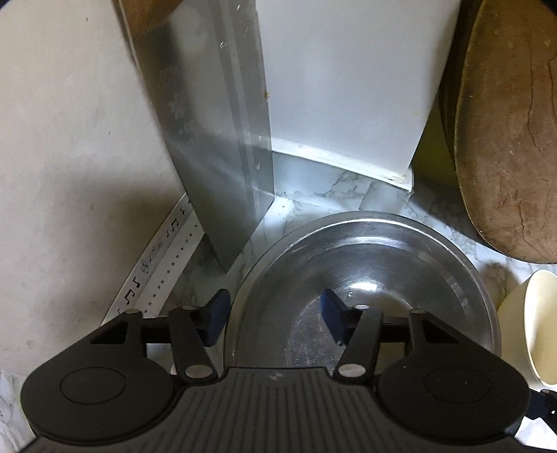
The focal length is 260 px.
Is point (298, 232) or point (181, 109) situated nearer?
point (181, 109)

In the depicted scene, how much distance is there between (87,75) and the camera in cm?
6.8

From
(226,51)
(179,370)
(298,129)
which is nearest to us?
(179,370)

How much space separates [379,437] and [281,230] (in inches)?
8.37

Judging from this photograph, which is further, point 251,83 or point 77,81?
point 251,83

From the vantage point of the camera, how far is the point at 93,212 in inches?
3.88

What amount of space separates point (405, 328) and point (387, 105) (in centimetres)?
15.1

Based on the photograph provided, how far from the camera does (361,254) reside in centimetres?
19.2

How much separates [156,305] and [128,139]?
9.9 centimetres

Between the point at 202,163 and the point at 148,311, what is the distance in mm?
96

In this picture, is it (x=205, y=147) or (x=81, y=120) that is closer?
(x=81, y=120)

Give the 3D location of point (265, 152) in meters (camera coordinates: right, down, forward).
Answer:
(-0.008, -0.066, 0.209)

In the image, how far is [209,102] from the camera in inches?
4.95

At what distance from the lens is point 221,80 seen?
12.5 cm

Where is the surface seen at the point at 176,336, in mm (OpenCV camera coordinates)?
(-33, 35, 77)

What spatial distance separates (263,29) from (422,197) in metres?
0.240

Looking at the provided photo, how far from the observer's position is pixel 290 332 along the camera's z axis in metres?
0.187

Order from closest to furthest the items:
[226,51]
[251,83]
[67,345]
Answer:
[67,345]
[226,51]
[251,83]

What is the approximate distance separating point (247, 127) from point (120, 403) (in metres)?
0.171

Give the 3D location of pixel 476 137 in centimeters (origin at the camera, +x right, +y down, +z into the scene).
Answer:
(13.8, -6.5, 13.1)

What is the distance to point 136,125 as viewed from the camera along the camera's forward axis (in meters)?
0.107

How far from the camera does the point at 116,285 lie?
12.7 cm

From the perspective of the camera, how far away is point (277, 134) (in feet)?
0.720
